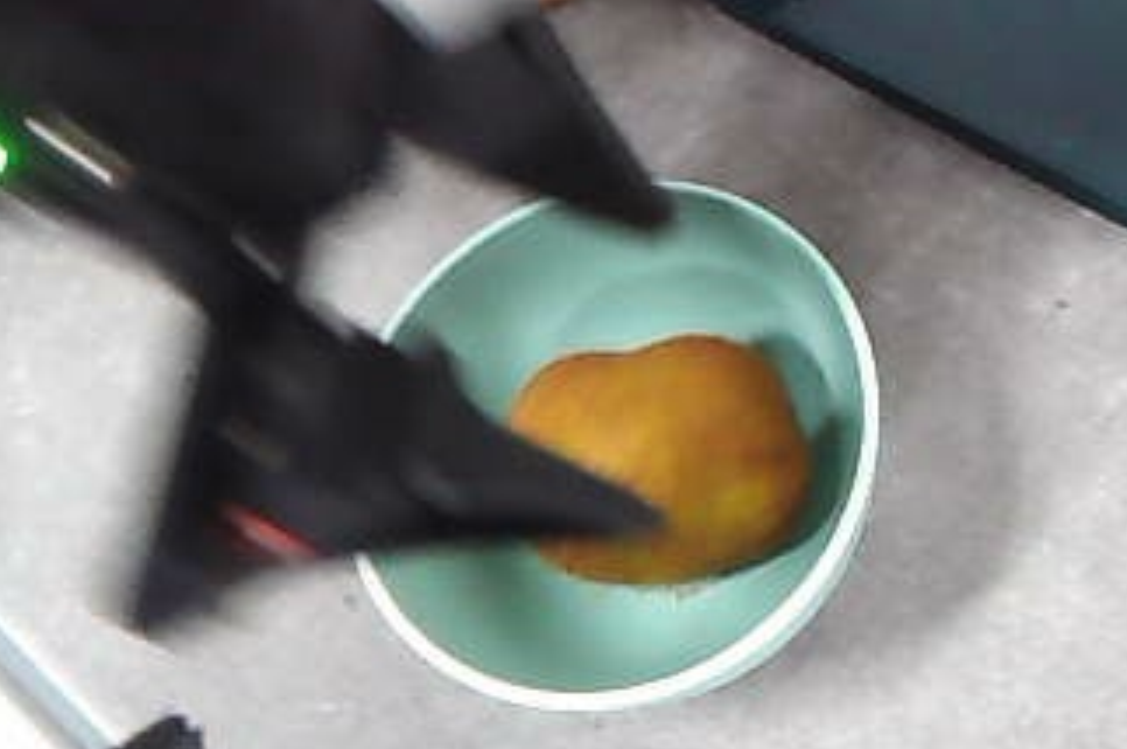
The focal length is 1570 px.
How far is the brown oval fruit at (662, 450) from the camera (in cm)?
34.4
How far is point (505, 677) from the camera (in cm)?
33.3
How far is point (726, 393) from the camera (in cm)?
33.9
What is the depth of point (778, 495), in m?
0.338
